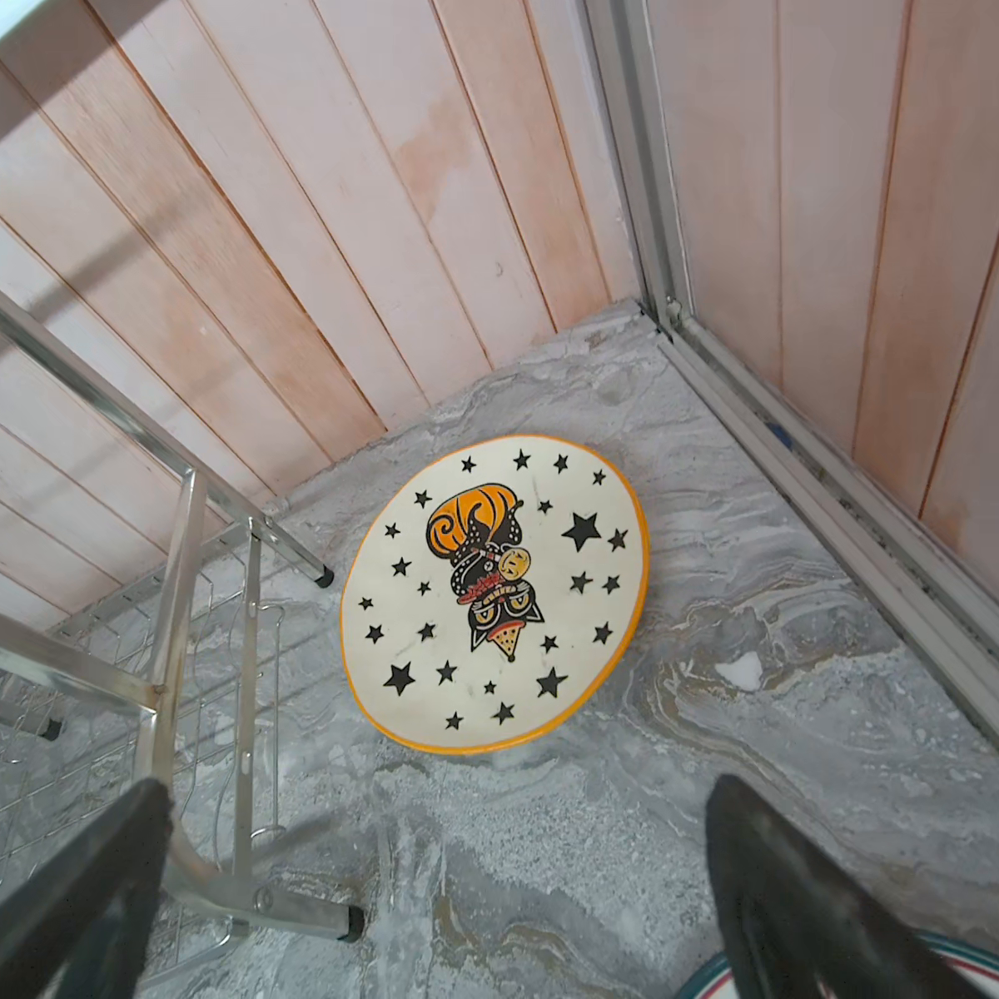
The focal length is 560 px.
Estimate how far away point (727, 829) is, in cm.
8.8
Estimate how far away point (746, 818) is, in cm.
8.3
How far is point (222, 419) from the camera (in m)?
0.53
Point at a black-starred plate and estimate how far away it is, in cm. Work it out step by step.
Location: (493, 598)
Edge pixels: (495, 439), (495, 749)
Size in the image = 749 - 439 = 310 px
Actual size ≈ 21.6 cm
Distance from the camera = focal length × actual size / size in the image = 560 × 21.6 / 310 = 39.0 cm
